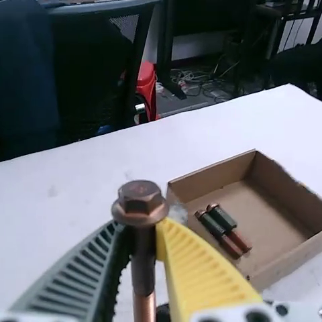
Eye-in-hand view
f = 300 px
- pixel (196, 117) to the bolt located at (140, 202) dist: 0.50 metres
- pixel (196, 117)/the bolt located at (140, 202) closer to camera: the bolt located at (140, 202)
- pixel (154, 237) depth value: 0.12 metres
